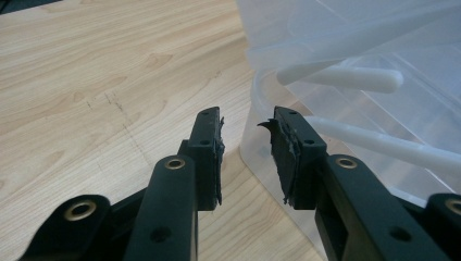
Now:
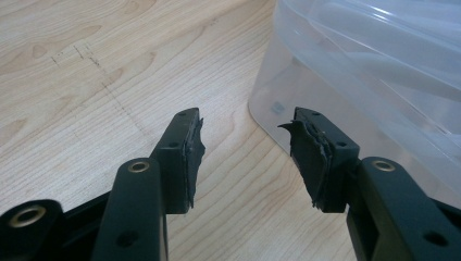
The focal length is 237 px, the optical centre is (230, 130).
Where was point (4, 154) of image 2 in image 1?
[45, 178]
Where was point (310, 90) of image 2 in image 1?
hidden
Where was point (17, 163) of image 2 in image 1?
[54, 186]
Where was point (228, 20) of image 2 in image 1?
[230, 73]
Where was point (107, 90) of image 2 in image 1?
[126, 130]
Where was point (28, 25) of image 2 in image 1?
[73, 76]
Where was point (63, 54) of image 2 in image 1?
[96, 100]
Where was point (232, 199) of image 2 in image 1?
[217, 227]
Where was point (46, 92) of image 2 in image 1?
[80, 130]
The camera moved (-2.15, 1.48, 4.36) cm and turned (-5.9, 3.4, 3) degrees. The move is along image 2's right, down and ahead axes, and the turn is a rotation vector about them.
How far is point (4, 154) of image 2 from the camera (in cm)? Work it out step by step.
Same point in image 1: (45, 178)
Lens distortion: small
Corrected for the turn = (45, 178) rotated by (5.9, -3.4, -3) degrees = (27, 165)
Disparity in x = 27 - 4 = 23 px
Pixels from centre = 27 - 230 = -203 px
Depth = (focal length · move right - pixels from centre · move ahead) / disparity = (237 · (-2.15) - (-203) · 4.36) / 23 = (-509.55 - (-885.08)) / 23 = 375.53 / 23 = 16.3 cm
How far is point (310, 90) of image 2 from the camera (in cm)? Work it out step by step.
Same point in image 1: hidden, so can't triangulate
Depth ≈ 14.1 cm
